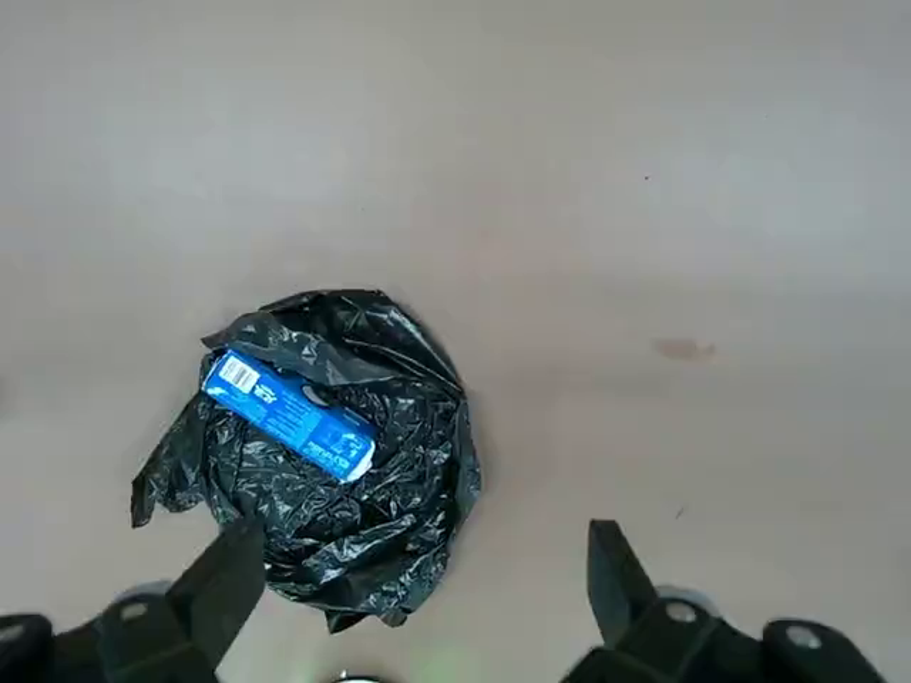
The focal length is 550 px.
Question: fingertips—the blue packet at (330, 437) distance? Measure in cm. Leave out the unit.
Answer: 43.8

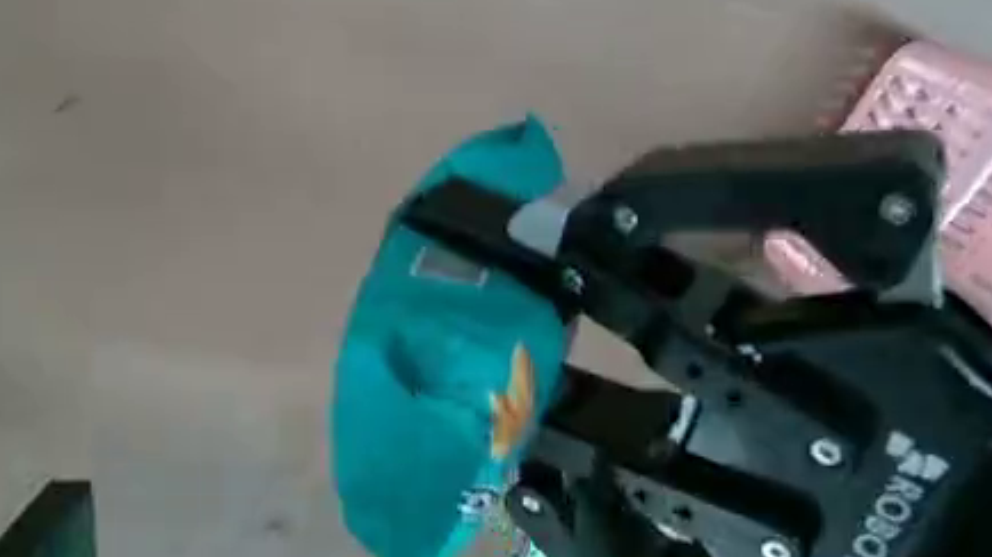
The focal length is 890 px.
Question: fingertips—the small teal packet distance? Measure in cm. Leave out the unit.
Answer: 3.6

